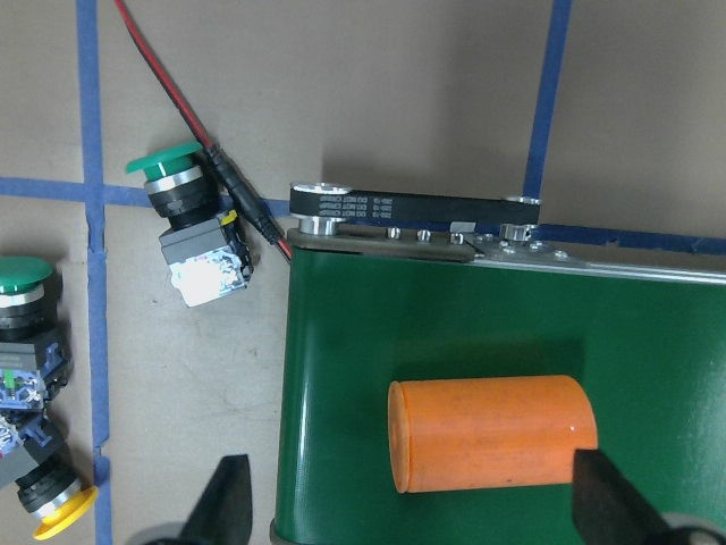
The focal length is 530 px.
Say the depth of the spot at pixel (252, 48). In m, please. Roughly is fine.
0.27 m
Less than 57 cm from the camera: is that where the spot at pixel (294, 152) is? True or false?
true
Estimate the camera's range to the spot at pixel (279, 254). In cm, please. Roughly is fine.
30 cm
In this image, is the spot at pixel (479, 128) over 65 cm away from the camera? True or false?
false
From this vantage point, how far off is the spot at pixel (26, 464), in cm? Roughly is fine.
29 cm
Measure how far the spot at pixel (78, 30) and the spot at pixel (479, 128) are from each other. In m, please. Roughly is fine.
0.21 m
